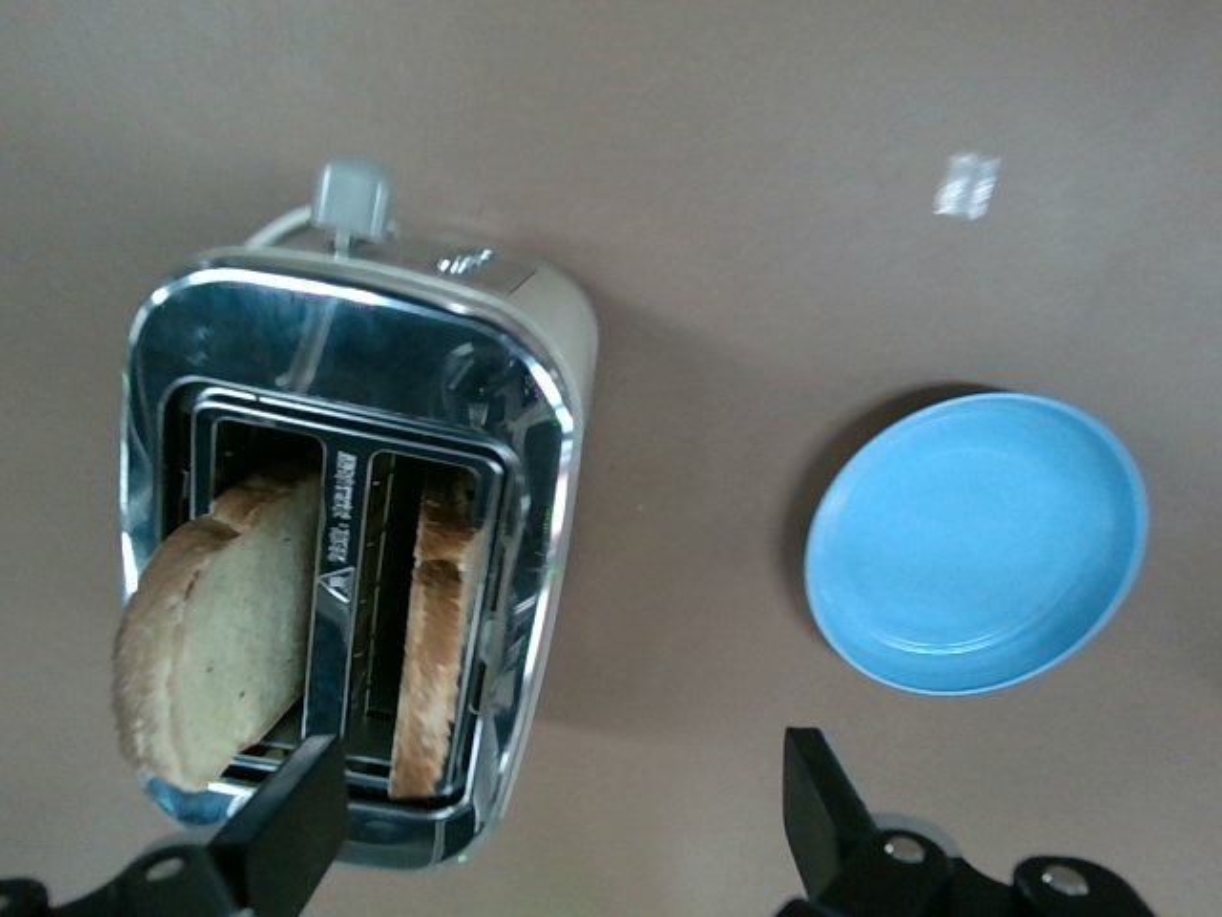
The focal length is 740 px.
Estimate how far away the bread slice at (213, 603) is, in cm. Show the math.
Real size ~ 10.4 cm
Edges: (198, 790), (223, 493)
Size in pixels = sqrt((223 - 198)**2 + (790 - 493)**2) = 298 px
Depth = focal length * real size / size in pixels = 740 * 10.4 / 298 = 25.8 cm
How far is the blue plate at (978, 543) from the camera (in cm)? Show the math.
Real size ~ 20.0 cm
Edges: (813, 608), (1140, 478)
Size in pixels = sqrt((1140 - 813)**2 + (608 - 478)**2) = 352 px
Depth = focal length * real size / size in pixels = 740 * 20.0 / 352 = 42.0 cm
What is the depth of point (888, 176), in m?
0.386
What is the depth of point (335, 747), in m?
0.144
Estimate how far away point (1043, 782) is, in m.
0.525
